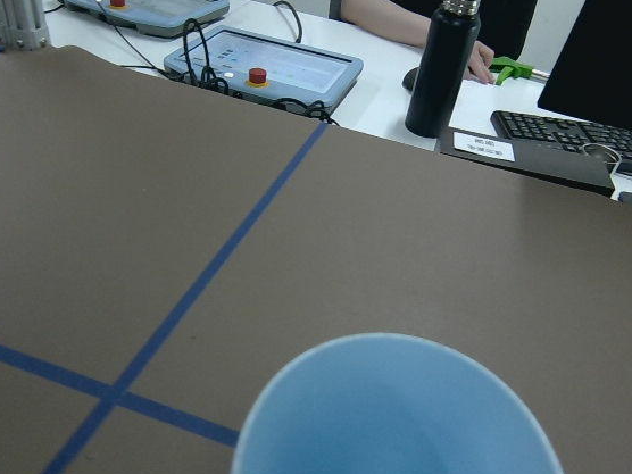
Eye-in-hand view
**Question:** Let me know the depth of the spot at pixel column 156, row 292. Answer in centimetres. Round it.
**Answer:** 38 cm.

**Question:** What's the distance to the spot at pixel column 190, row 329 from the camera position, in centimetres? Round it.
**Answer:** 36 cm.

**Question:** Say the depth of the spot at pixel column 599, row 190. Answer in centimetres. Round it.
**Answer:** 64 cm.

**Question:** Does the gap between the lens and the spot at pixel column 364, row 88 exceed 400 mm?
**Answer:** Yes.

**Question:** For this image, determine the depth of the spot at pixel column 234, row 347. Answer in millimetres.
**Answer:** 349 mm.

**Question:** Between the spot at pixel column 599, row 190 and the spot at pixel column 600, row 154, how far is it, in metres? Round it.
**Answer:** 0.13 m.

